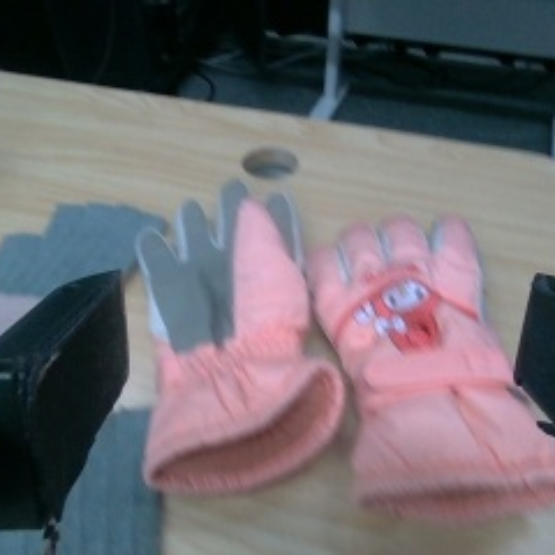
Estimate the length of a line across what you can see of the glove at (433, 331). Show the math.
Physical size ≈ 17.8 cm
Edge pixels: (410, 220), (474, 521)
Size in the image = √((474 - 410)² + (521 - 220)²) = 308 px
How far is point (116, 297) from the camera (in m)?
0.088
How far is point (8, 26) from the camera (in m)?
1.457
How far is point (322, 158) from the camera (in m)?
0.450
